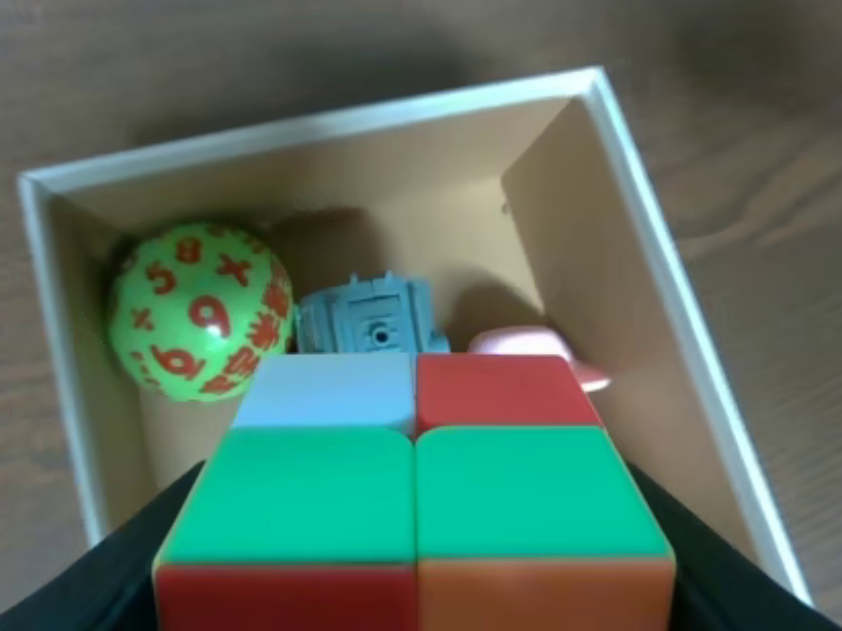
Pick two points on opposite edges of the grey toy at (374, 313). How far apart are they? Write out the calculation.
Actual size ≈ 4.7 cm
Opposite edges: (298, 313), (433, 313)
Size in pixels = 433 - 298 = 135 px
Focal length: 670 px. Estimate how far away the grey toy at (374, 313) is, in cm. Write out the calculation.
Distance from the camera = focal length × actual size / size in pixels = 670 × 4.7 / 135 = 23.3 cm
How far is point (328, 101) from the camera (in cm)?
31.8
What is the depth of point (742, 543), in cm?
21.1
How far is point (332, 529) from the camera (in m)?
0.066
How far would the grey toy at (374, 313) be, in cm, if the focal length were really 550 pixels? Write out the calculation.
Distance from the camera = focal length × actual size / size in pixels = 550 × 4.7 / 135 = 19.1 cm
